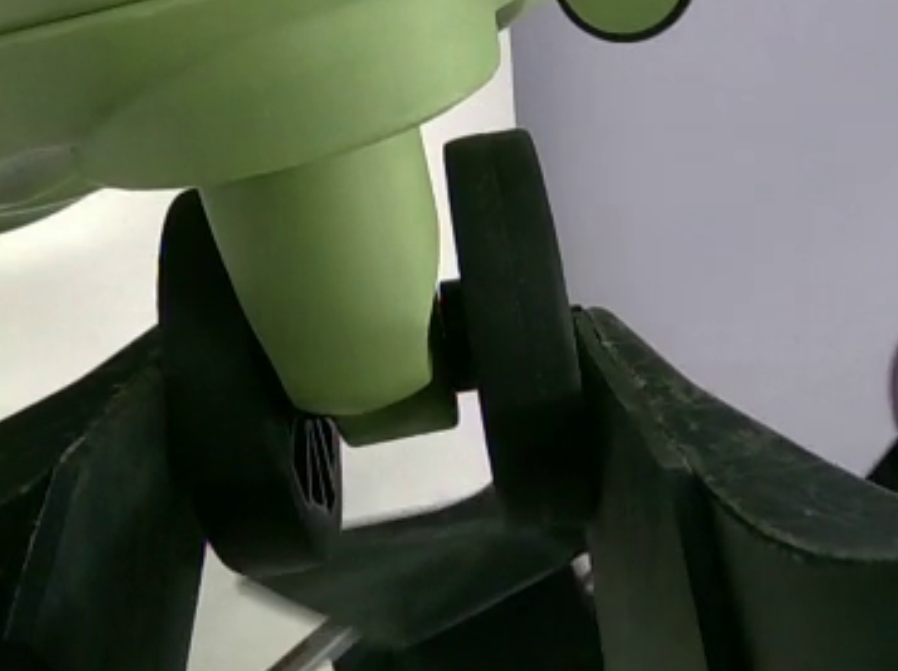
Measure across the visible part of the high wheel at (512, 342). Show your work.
True size ≈ 4.9 cm
Endpoints: (470, 136), (549, 525)
Size in pixels = sqrt((549 - 470)^2 + (525 - 136)^2) = 397 px
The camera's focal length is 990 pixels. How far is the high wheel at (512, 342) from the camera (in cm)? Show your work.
Distance from the camera = focal length * true size / size in pixels = 990 * 4.9 / 397 = 12.2 cm
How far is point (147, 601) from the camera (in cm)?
10.6
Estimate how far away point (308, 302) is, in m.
0.105
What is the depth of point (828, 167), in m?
0.754
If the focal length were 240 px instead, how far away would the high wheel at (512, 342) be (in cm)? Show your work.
Distance from the camera = focal length * true size / size in pixels = 240 * 4.9 / 397 = 3.0 cm
